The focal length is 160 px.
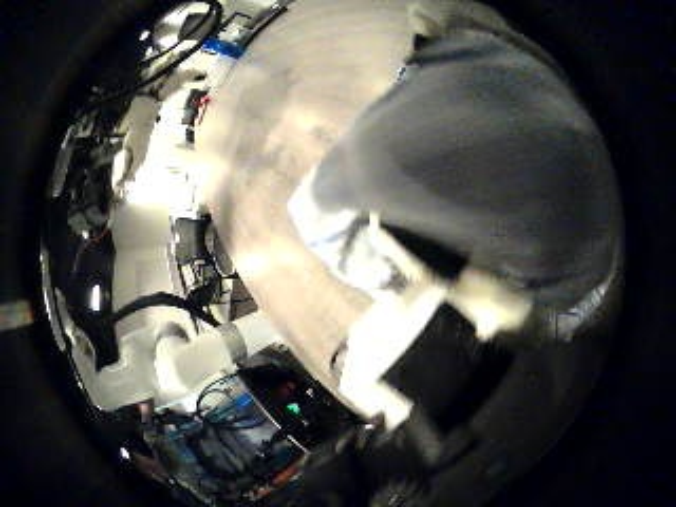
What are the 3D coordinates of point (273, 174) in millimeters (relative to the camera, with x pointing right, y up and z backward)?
(-88, 112, -215)

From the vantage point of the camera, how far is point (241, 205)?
0.924 ft

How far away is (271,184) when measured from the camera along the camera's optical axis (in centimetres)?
22.0

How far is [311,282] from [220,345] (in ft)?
0.888

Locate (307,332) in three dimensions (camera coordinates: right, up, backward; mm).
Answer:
(-37, -122, -216)

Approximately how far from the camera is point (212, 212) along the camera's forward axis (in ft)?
1.331

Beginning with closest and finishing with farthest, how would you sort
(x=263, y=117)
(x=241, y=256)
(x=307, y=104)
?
(x=307, y=104) → (x=263, y=117) → (x=241, y=256)

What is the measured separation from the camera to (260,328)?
343 millimetres

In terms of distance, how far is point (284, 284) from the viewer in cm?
23.0

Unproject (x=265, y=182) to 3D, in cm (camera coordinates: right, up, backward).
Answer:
(-10.7, 10.6, -23.0)

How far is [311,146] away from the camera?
170 millimetres

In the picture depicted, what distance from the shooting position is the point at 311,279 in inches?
7.72

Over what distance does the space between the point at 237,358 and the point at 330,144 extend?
1.416 feet

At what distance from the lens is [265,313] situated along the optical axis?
280mm

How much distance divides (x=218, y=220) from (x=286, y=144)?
1.023 ft

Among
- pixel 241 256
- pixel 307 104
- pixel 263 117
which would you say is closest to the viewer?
pixel 307 104

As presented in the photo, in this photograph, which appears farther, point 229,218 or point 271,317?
point 229,218

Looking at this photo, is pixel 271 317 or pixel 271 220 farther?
pixel 271 317

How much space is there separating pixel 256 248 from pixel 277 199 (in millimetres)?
100

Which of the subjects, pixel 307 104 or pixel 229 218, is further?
pixel 229 218

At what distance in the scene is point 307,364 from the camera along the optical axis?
23.1cm

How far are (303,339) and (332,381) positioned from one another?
84 mm

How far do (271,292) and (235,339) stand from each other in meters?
0.170
